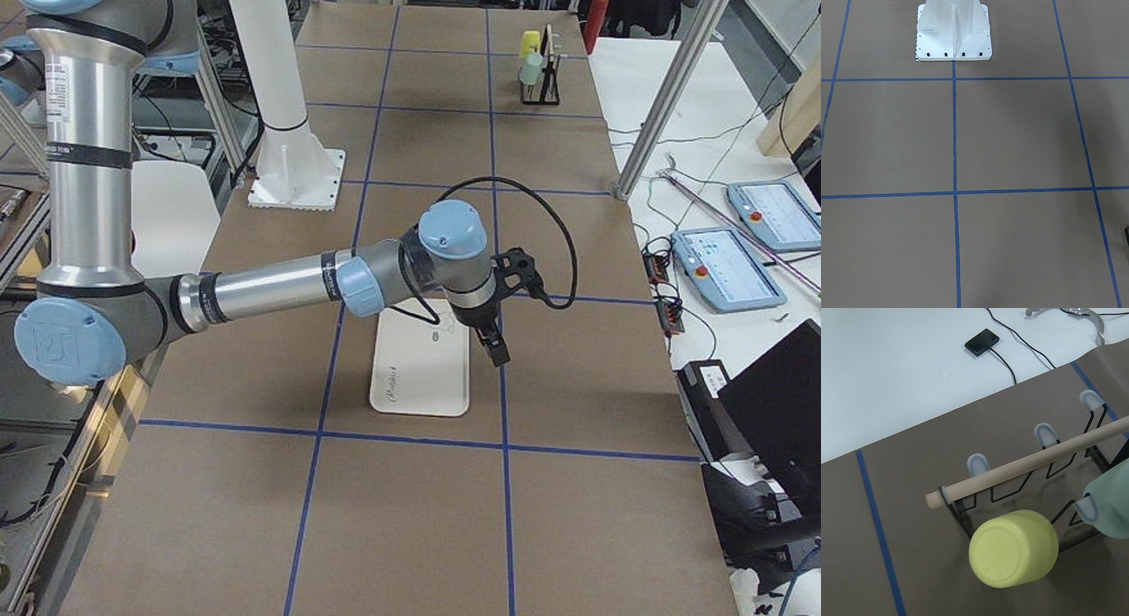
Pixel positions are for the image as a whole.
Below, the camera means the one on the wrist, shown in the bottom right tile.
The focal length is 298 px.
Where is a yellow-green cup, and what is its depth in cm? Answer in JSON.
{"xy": [1013, 549], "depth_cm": 25.4}
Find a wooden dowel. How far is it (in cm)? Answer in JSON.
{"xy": [1050, 452], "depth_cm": 27.3}
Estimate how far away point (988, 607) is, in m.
0.39
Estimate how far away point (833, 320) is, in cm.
77.2
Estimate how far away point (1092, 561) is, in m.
0.40
